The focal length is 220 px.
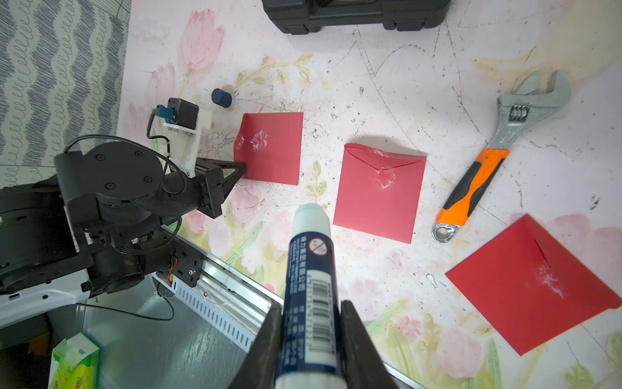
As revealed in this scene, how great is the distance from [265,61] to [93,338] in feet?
2.768

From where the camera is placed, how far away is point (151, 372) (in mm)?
523

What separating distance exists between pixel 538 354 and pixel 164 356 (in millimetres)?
673

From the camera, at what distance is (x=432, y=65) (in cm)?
27.4

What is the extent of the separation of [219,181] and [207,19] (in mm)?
321

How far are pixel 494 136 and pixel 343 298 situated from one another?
278 mm

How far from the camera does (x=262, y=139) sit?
0.378 metres

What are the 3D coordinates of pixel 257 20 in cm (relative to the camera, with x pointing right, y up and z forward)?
(-8.7, 26.9, 37.1)

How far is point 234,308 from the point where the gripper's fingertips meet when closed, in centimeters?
38.7

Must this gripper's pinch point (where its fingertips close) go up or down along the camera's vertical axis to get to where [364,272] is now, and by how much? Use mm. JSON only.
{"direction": "down", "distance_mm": 62}

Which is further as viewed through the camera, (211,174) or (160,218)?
(211,174)

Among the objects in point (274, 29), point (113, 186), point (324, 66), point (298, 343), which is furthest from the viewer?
point (274, 29)

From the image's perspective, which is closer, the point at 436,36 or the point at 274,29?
the point at 436,36

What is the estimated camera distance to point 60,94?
47.6cm

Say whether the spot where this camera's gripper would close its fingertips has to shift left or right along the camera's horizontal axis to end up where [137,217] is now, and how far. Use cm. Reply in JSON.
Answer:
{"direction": "left", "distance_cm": 16.6}

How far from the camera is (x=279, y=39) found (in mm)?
357

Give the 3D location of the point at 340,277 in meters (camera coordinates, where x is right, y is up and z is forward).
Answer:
(0.050, -0.124, 0.334)

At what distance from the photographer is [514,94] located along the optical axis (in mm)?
238

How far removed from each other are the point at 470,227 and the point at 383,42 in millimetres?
249

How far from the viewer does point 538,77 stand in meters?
0.227

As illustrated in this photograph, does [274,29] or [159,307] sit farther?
[159,307]

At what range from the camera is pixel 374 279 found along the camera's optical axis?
0.315 m

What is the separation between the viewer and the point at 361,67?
30.8 centimetres

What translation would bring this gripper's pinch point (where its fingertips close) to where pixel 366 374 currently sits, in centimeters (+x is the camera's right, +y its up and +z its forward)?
(1.5, 0.5, -3.7)

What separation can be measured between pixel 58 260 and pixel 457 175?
430 mm

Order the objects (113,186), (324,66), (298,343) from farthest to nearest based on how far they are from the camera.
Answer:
(324,66) → (113,186) → (298,343)

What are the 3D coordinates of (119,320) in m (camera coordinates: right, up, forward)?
(-0.496, -0.320, 0.571)
